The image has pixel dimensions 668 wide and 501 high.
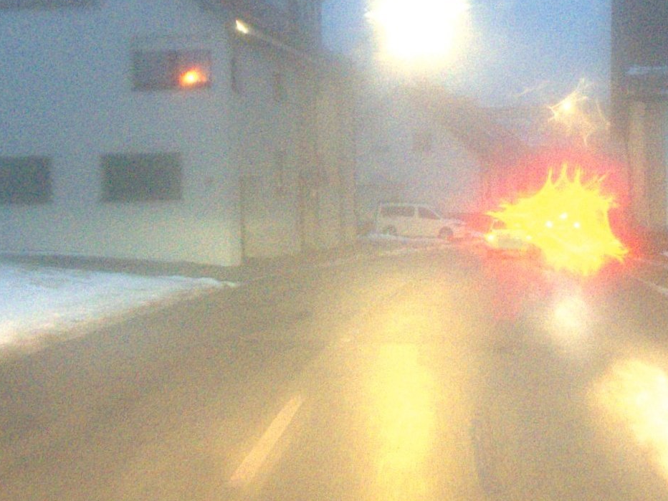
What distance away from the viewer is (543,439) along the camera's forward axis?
7826mm

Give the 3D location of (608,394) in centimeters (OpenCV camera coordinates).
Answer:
(221, 111, 928)

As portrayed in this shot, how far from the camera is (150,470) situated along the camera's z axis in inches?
265

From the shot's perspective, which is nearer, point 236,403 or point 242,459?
point 242,459

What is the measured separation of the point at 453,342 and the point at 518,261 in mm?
24822

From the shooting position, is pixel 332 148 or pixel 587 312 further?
pixel 332 148

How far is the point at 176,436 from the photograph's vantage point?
7609mm

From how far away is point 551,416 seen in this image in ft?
27.7

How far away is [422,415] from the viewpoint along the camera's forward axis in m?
8.55

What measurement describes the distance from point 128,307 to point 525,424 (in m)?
8.74

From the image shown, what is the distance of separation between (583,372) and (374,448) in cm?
438

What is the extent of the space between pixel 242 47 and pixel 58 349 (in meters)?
18.2

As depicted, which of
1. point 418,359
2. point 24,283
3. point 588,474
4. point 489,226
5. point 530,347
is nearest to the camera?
point 588,474

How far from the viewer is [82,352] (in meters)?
12.0

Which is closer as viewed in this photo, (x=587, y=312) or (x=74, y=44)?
(x=587, y=312)

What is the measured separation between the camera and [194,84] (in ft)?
94.0

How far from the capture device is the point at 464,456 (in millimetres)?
7008

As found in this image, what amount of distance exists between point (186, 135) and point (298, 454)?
22008mm

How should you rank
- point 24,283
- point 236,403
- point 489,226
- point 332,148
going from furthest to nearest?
1. point 332,148
2. point 489,226
3. point 24,283
4. point 236,403

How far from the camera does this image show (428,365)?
1116cm

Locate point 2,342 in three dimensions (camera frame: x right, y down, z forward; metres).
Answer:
(-3.32, 0.87, 11.91)

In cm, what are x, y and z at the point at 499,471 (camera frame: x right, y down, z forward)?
(97, 123, 679)

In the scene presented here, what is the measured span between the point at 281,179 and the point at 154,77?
16.6 feet
